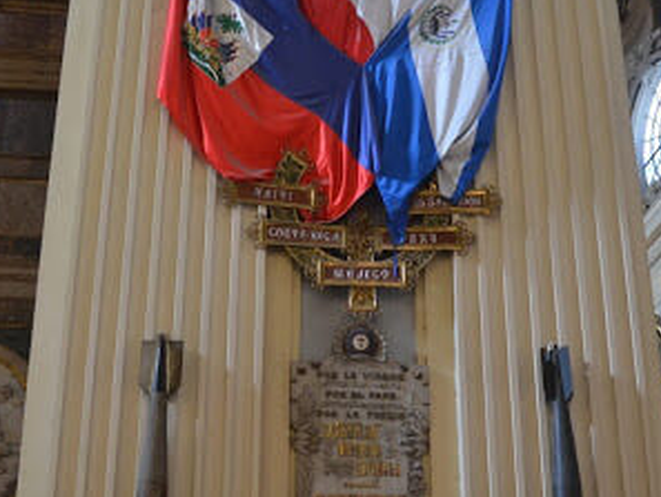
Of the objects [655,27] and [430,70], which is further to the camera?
[655,27]

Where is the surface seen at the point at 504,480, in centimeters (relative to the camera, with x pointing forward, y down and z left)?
(646, 121, -90)

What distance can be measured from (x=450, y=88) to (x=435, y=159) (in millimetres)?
496

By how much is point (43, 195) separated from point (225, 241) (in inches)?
204

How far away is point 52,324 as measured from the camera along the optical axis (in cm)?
649

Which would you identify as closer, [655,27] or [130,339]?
[130,339]

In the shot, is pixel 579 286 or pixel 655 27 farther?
pixel 655 27

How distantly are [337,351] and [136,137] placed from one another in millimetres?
1619

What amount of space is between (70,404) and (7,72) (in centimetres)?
664

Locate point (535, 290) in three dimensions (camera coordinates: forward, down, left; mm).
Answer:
(6916, 236, -1141)

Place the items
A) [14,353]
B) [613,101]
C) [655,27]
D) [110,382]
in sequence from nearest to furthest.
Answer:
[110,382] → [613,101] → [14,353] → [655,27]

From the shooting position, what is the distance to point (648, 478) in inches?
257

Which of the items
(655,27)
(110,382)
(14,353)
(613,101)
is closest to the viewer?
(110,382)

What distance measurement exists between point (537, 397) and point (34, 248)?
605cm

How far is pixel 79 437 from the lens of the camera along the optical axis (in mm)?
6200

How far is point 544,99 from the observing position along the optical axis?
749cm

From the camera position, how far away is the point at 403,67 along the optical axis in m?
7.38

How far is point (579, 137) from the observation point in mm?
7373

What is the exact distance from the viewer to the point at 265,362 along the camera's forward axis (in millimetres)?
6668

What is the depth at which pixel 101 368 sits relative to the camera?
20.9ft

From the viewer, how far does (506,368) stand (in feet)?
22.1

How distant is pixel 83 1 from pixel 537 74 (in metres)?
2.74

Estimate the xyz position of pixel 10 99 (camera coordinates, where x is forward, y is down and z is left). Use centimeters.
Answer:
(1215, -143, 307)
